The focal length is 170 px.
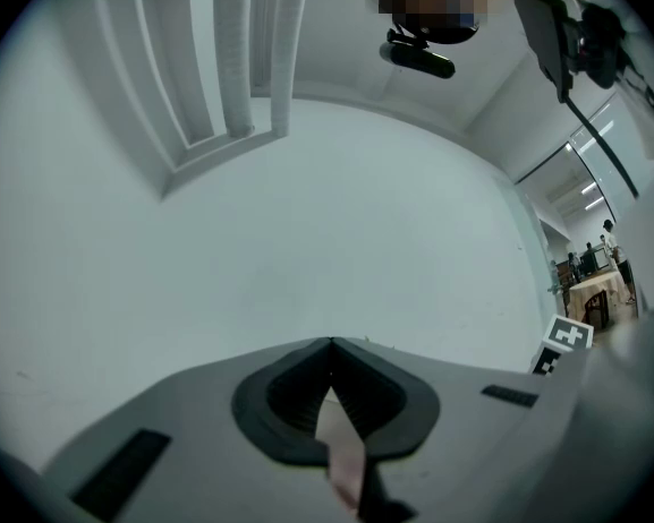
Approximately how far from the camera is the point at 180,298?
1.497 ft

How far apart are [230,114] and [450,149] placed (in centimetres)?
161.0

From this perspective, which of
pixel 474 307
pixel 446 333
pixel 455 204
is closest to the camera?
pixel 446 333

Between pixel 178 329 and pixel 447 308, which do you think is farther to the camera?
pixel 447 308

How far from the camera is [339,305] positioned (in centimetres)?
54.6

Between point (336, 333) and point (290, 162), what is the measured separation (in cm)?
73.8

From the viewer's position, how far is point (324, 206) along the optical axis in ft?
2.16

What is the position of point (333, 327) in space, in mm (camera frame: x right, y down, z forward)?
(21, 210, 520)

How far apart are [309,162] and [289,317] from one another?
2.222 ft

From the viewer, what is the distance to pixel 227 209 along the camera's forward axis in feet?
1.91

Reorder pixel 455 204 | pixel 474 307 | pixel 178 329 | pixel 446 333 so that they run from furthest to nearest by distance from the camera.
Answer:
1. pixel 455 204
2. pixel 474 307
3. pixel 446 333
4. pixel 178 329

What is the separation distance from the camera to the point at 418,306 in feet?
1.94

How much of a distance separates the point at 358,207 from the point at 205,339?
729 mm

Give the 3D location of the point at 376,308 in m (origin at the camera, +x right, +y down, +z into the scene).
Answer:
(0.170, 0.162, 0.564)

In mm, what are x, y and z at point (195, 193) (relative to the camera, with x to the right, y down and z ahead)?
(-553, -284, 582)

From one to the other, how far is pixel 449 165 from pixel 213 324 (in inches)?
63.40

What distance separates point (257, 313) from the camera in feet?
1.62

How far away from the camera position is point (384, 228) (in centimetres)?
67.5

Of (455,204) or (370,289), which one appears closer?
(370,289)

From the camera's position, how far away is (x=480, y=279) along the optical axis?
693 millimetres

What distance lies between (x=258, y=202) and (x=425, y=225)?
0.74 metres

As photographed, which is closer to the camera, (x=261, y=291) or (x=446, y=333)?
(x=261, y=291)

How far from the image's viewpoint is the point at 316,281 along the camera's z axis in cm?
55.8
